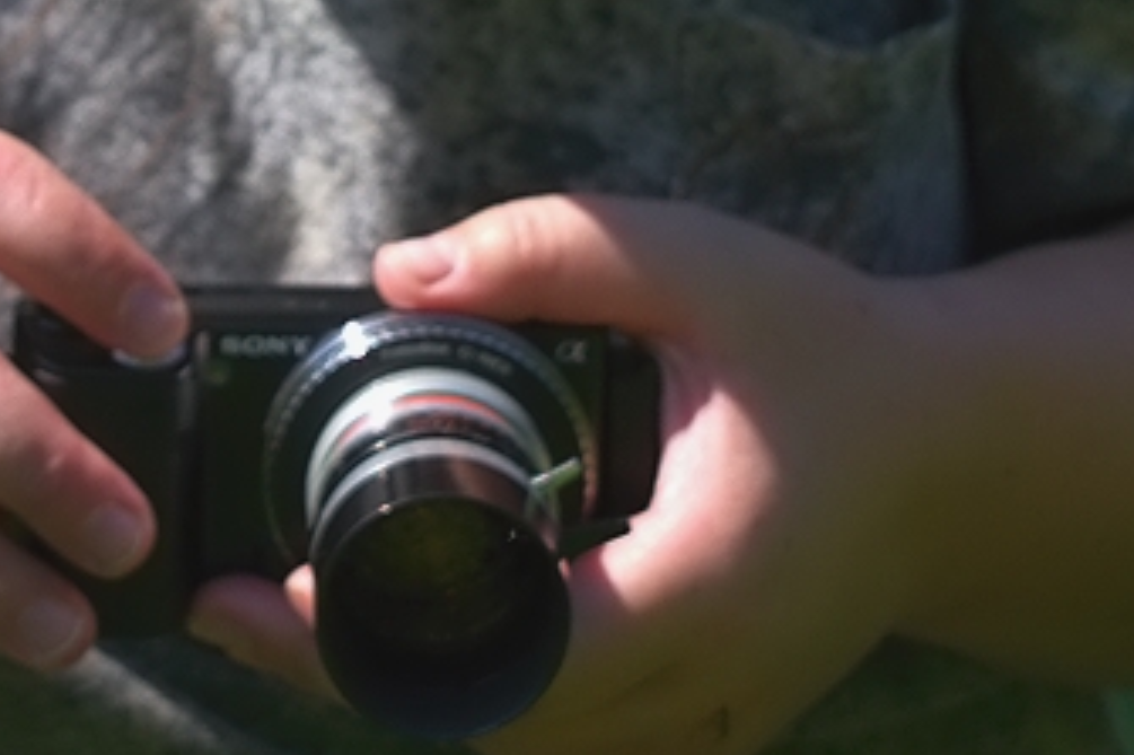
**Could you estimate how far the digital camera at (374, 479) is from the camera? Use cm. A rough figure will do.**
98 cm

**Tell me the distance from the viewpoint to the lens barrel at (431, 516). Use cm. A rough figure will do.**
99 cm

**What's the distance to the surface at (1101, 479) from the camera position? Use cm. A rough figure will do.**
111 cm

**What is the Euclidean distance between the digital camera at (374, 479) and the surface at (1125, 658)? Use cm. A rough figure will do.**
24 cm

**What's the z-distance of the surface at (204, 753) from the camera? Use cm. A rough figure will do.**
109 cm

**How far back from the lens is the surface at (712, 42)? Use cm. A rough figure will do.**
110 cm

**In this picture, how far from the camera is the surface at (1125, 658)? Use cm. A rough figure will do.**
115 cm

